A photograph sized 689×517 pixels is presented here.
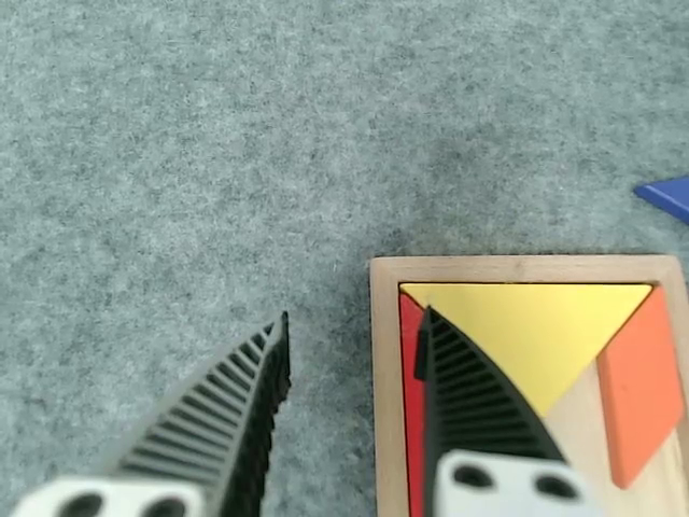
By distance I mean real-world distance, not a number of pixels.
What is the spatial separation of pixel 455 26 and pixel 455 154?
0.06 meters

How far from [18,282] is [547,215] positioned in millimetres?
195

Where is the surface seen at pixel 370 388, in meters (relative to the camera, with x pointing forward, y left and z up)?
(0.166, -0.010, -0.043)

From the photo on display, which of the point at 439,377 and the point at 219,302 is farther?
the point at 219,302

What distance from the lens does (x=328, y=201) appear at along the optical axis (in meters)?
0.18

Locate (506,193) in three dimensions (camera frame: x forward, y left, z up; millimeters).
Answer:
(184, -62, 26)

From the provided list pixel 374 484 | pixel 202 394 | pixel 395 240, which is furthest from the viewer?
pixel 395 240

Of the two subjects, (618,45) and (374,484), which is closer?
(374,484)

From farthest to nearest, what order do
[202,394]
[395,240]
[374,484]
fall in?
1. [395,240]
2. [374,484]
3. [202,394]

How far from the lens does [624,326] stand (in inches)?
6.62

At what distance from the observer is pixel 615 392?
164mm

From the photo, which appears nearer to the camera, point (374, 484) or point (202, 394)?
point (202, 394)

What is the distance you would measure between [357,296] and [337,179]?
1.83 inches

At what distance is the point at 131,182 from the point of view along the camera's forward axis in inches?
7.38

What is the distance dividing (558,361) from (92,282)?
0.17m

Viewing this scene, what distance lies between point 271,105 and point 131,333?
102 millimetres

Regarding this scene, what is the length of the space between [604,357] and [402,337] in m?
0.07

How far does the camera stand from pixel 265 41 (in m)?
0.20

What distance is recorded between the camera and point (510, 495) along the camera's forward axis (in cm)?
7.1

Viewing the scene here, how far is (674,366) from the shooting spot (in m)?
0.17

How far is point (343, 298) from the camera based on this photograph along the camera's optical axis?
6.85 inches

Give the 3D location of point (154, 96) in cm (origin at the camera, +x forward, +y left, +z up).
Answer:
(19.8, 7.6, 6.7)

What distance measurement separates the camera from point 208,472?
79mm
